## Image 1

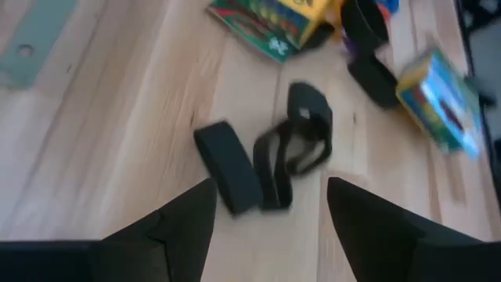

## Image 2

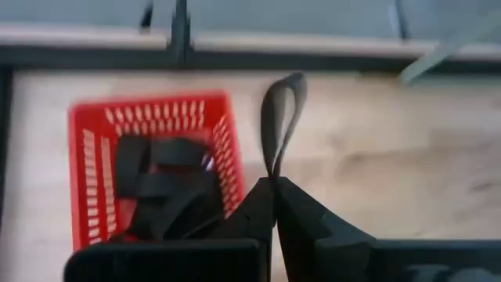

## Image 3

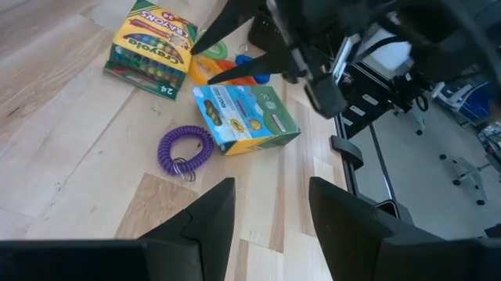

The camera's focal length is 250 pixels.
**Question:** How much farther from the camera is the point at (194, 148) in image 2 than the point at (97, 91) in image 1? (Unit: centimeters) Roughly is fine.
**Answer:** 6cm

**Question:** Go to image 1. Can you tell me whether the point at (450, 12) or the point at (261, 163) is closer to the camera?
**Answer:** The point at (261, 163)

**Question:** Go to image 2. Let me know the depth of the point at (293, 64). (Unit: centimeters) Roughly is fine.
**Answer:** About 28cm

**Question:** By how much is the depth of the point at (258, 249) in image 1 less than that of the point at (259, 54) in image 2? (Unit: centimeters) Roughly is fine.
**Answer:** 11cm

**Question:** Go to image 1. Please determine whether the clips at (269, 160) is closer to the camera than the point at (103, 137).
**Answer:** Nope

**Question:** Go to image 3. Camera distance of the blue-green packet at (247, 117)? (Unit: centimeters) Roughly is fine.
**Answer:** About 26cm

